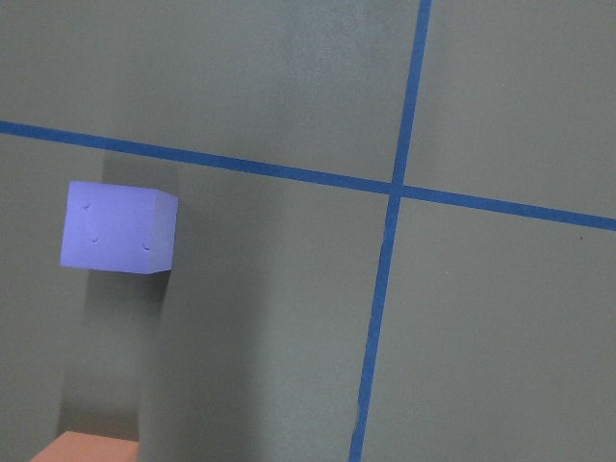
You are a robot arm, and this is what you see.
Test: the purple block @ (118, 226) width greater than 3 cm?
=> yes
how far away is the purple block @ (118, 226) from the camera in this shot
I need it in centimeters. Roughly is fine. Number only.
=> 31
